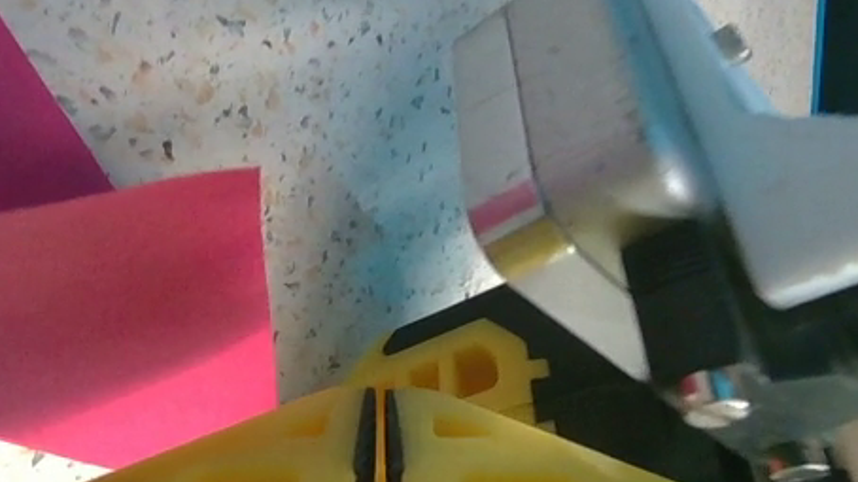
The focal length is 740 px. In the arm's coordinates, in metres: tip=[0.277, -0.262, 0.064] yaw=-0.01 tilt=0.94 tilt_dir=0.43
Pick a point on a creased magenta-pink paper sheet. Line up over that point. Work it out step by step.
Creased magenta-pink paper sheet: pixel (95, 326)
Where the gripper would land: (169, 338)
Offset right in the image: about -0.013 m
Offset up in the image: about 0.006 m
Image right, in the arm's axes = (cos(yaw), sin(yaw)) = (cos(-0.01), sin(-0.01)) = (1.000, -0.010)
Image up, in the arm's axes = (-sin(yaw), cos(yaw)) = (0.010, 1.000)
Move = offset right * image right + offset up * image up = -0.013 * (1.000, -0.010) + 0.006 * (0.010, 1.000) = (-0.013, 0.006) m
New position = tip + move = (0.277, -0.262) + (-0.013, 0.006) = (0.264, -0.256) m
Length of the move = sqrt((-0.013)^2 + 0.006^2) = 0.014 m
Lined up before the move (within 0.02 m)? 0.014 < 0.02, so yes
